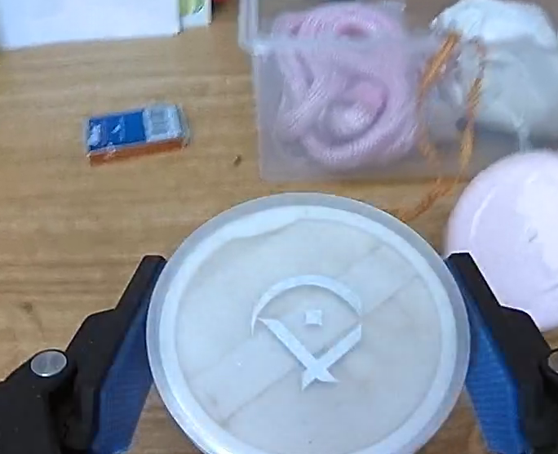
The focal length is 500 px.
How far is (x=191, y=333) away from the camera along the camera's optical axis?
0.10 m

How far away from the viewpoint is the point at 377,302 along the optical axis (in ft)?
0.33

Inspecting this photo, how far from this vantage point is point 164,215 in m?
0.21

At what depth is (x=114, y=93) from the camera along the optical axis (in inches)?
10.18

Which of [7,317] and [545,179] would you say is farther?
[7,317]

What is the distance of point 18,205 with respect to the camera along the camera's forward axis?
0.20m

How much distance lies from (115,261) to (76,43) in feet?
0.59

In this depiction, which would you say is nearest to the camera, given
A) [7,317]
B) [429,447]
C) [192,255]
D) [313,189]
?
[192,255]

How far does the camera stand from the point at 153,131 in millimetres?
229

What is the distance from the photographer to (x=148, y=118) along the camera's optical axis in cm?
23.5

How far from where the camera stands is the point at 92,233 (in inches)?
7.79

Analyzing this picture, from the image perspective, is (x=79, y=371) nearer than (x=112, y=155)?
Yes

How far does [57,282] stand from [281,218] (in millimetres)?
115

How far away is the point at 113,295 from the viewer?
18.0 cm

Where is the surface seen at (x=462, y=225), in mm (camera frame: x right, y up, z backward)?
(62, -1, -162)

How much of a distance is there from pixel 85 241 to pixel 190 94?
4.18 inches

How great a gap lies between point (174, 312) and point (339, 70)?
110mm

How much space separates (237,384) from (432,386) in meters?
0.04

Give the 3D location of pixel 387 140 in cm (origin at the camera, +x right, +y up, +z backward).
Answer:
(4.5, 3.5, -20.1)

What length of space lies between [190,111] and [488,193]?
0.16 meters

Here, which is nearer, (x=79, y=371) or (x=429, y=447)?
(x=79, y=371)

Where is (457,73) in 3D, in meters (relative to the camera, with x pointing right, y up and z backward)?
(0.067, 0.056, -0.172)

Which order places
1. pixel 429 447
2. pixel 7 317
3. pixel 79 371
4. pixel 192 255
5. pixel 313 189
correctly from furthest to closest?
1. pixel 313 189
2. pixel 7 317
3. pixel 429 447
4. pixel 192 255
5. pixel 79 371
